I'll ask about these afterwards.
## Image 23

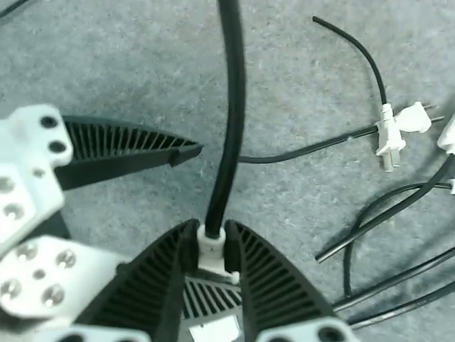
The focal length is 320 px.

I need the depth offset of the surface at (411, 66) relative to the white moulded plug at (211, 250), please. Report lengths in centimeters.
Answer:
~16 cm.
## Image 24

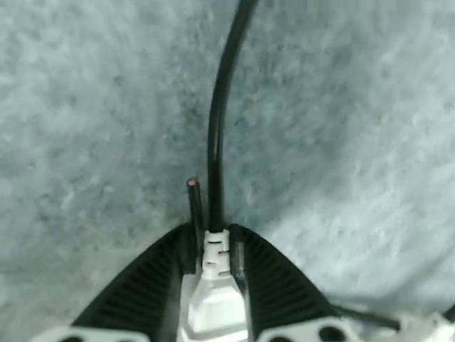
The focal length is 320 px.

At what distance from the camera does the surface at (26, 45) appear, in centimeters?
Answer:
~9 cm.
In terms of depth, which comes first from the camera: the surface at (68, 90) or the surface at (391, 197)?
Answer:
The surface at (68, 90).
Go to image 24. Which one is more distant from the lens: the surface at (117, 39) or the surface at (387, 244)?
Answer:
The surface at (387, 244).
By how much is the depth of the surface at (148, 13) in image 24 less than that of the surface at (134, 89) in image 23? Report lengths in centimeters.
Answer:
20 cm.
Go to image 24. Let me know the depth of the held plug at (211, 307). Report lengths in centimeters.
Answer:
~12 cm.
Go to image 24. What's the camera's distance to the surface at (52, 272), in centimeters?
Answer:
~11 cm.
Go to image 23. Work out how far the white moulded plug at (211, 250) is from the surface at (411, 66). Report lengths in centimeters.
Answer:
~26 cm.
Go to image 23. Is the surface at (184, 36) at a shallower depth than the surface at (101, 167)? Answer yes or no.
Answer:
No.
